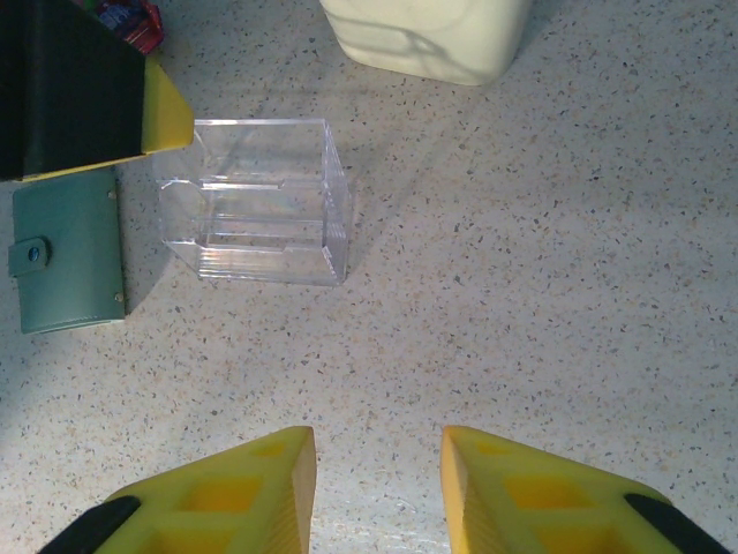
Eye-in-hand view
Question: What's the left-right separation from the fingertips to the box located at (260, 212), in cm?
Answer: left by 7.7cm

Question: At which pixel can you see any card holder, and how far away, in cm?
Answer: (69, 260), 30.2cm

